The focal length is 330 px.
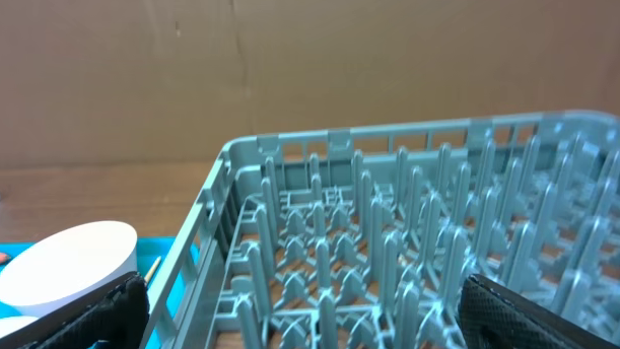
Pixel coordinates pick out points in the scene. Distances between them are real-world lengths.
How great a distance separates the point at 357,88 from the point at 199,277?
420 mm

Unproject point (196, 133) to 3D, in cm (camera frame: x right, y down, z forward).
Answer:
(-21.8, -7.9, 62.5)

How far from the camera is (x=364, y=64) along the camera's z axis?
1.819 feet

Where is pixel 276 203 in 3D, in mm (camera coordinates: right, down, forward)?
(-42, 36, 410)

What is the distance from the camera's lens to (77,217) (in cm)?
48.3

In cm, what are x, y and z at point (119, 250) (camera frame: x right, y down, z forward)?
(-19.5, 7.7, 33.1)

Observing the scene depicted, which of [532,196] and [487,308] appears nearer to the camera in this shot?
[487,308]

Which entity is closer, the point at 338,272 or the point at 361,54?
the point at 338,272

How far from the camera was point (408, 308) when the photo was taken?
0.210m

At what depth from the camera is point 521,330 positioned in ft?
0.232

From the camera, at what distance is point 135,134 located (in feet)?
2.078

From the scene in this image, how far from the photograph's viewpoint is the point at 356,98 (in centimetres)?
58.2

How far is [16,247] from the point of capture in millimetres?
403

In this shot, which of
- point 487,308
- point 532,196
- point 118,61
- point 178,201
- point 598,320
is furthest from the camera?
point 118,61

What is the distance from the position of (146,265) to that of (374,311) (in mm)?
261

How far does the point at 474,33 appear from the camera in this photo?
52.6 cm

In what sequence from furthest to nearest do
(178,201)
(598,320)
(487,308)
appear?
(178,201), (598,320), (487,308)

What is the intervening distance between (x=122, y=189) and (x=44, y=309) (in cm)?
31.3

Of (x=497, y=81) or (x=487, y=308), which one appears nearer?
(x=487, y=308)

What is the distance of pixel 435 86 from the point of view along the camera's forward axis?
56.6cm

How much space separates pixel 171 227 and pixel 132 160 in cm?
29.4

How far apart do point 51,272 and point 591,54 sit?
787 mm

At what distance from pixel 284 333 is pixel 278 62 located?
431 millimetres
